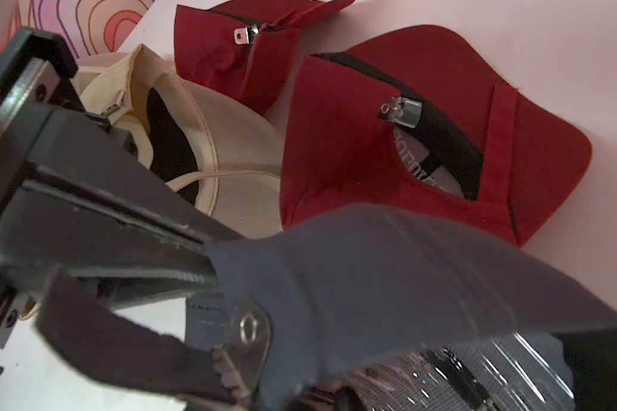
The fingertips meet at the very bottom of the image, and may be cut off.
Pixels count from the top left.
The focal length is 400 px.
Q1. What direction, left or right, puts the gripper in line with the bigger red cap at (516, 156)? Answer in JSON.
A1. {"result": "right"}

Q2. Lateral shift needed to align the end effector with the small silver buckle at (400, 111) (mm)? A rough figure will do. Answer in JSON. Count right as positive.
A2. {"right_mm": 97}

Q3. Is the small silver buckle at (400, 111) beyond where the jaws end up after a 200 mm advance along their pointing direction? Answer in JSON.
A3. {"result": true}

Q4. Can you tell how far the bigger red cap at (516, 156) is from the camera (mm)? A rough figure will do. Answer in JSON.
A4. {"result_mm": 305}

